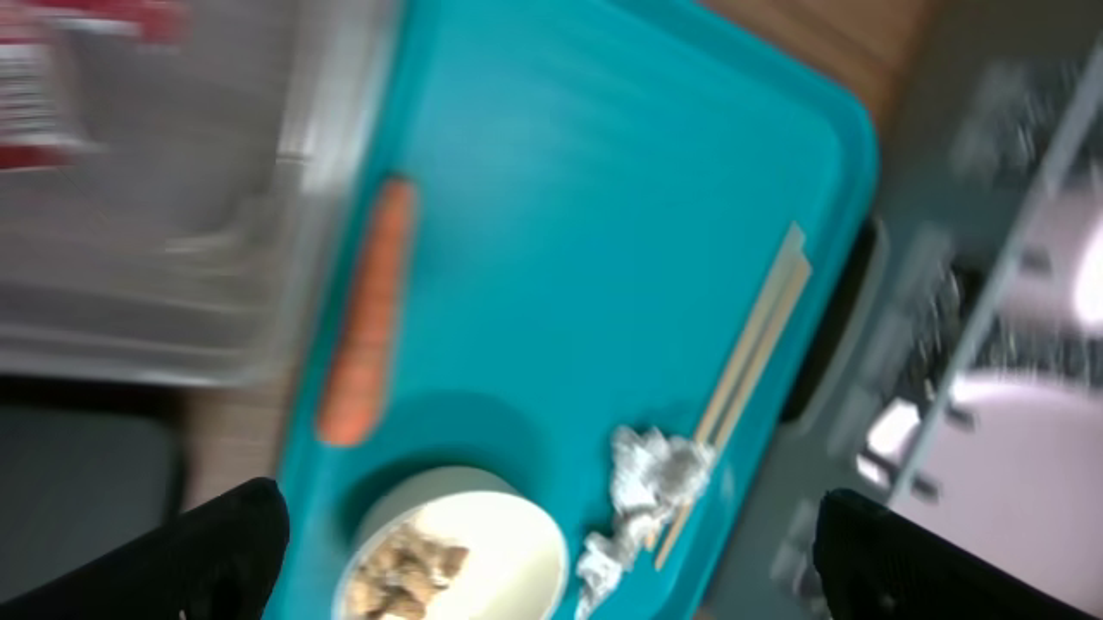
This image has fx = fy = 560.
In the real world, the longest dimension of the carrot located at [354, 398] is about 12.3 cm.
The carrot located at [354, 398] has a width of 2.2 cm.
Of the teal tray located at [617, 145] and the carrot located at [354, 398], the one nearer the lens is the carrot.
